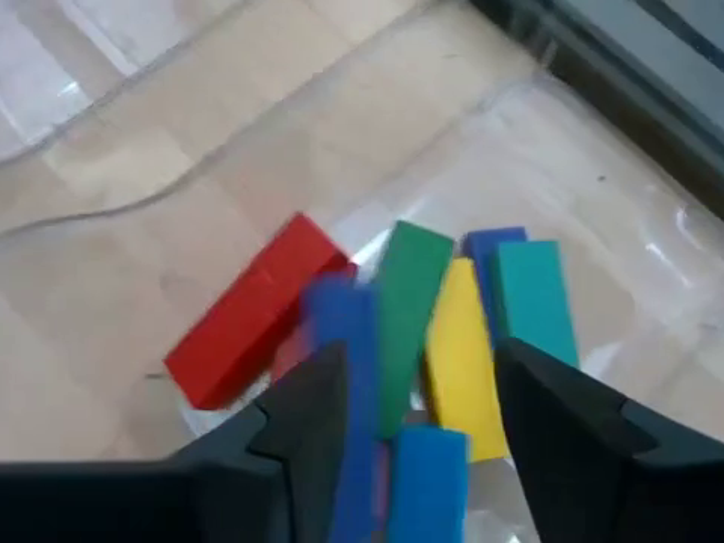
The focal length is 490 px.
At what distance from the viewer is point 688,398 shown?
201 mm

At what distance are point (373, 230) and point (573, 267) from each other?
9.1 cm

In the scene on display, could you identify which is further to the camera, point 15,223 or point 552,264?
point 15,223

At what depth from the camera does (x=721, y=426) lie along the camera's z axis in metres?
0.20

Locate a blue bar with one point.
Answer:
[358, 383]

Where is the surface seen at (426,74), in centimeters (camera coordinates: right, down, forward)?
(3.1, -9.6, 23.8)

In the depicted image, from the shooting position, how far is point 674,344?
207 mm

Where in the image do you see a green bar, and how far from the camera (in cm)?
[409, 294], 17.7 cm

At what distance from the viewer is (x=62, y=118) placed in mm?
223

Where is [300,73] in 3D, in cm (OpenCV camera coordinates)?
(-2.9, -9.5, 23.5)

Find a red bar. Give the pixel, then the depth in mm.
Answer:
[252, 308], 174 mm

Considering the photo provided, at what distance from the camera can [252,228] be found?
0.700 feet

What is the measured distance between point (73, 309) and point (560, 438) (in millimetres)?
195

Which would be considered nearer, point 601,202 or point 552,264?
point 552,264

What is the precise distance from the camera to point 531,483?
0.09 metres

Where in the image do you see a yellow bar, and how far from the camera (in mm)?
[460, 355], 183 mm

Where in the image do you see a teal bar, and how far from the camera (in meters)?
[530,303], 0.182 meters

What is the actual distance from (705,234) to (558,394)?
0.20m

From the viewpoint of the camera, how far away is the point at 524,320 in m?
0.18

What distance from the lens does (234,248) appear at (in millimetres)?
211

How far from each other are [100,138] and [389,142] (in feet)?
0.43
